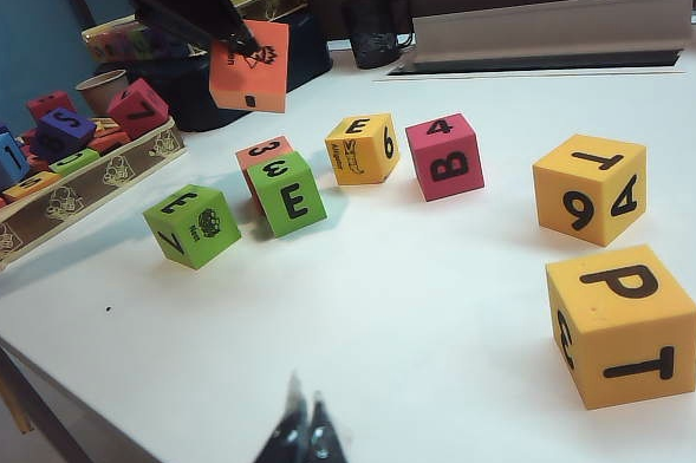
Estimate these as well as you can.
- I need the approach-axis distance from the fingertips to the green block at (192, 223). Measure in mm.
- 304 mm
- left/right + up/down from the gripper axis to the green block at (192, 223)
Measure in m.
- Left: 0.134 m and down: 0.166 m
